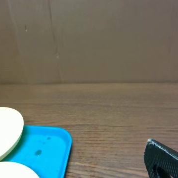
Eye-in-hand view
Find the depth of pixel column 70, row 165. About 293 millimetres.
Give me the difference in range between pixel column 46, row 89 and the tray at column 51, row 143, the first being farther. About 260 millimetres.
Can you estimate how far the tray at column 51, row 143 is from pixel column 15, row 41? About 426 millimetres.
Would pixel column 98, row 79 be farther from the viewpoint than pixel column 58, row 141? Return a boolean. True
If I'm looking through this camera, how far away is pixel column 51, row 84? About 643 millimetres.
Taking 500 millimetres as the threshold, is pixel column 24, row 57 beyond it from the camera? Return a boolean. True
